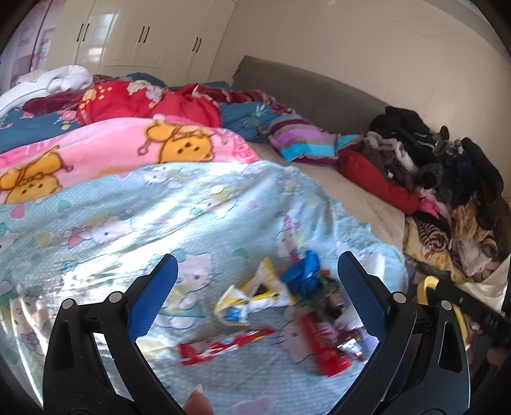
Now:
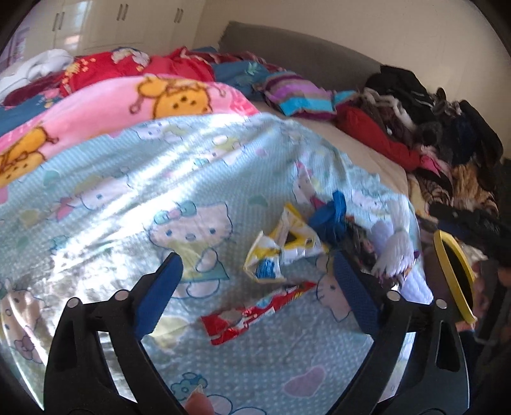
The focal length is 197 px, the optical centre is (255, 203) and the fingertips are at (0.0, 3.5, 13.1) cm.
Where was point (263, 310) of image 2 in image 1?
[226, 346]
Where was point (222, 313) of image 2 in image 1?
[194, 342]
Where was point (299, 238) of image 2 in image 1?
[268, 291]
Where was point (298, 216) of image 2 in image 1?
[272, 271]
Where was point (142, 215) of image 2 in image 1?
[140, 256]
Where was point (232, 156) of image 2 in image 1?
[225, 207]
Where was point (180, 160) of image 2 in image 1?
[178, 208]
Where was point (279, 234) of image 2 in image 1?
[250, 287]
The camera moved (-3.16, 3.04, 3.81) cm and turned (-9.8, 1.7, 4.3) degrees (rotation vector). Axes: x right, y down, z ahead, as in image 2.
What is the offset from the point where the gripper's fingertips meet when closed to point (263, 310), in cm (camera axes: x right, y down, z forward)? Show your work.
In image 1: (226, 346)
Lens distortion: too large to triangulate
Depth by eye ≈ 14.9 cm
Right of the camera ≈ 0.7 cm
Down from the camera ≈ 9.1 cm
Offset = (right, down, depth) - fingertips = (0.7, 9.1, 14.9) - (0.0, 3.5, 13.1) = (0.7, 5.6, 1.8) cm
If I closed now, would that point be between the fingertips? no
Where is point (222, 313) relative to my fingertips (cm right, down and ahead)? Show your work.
In image 1: (194, 342)
Lens distortion: too large to triangulate
Depth by eye ≈ 14.8 cm
Right of the camera ≈ -2.8 cm
Down from the camera ≈ 9.4 cm
Offset = (right, down, depth) - fingertips = (-2.8, 9.4, 14.8) - (0.0, 3.5, 13.1) = (-2.8, 5.9, 1.7) cm
If I closed now, would that point be between the fingertips? no
